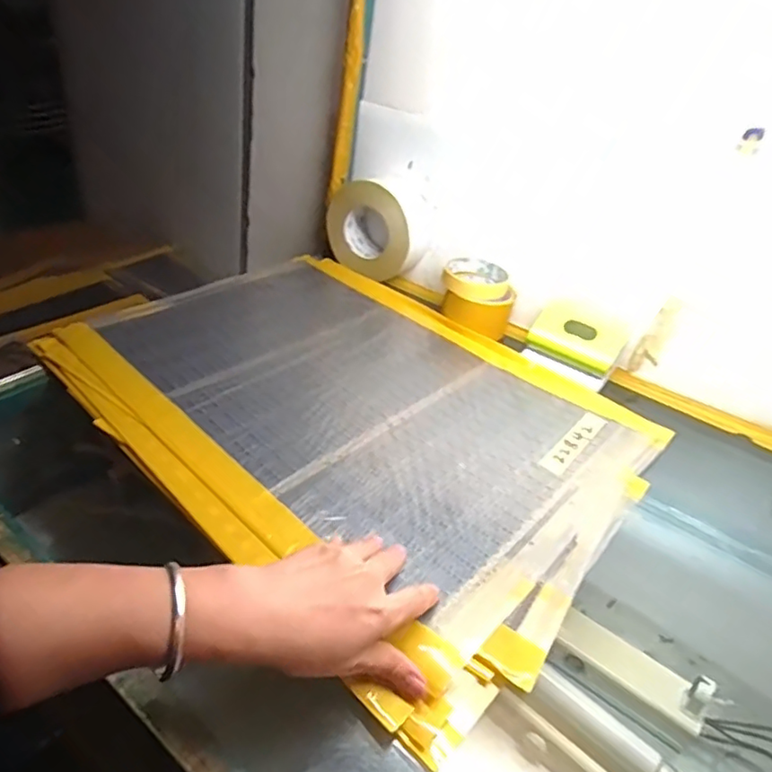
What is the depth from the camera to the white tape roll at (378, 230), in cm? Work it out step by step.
Edge pixels: (325, 227), (431, 227)
Real size across the line of sight ≈ 15.3 cm
Size in pixels = 431 - 325 = 106 px
Focal length ≈ 570 px
Distance from the camera = focal length * real size / size in pixels = 570 * 15.3 / 106 = 82.3 cm
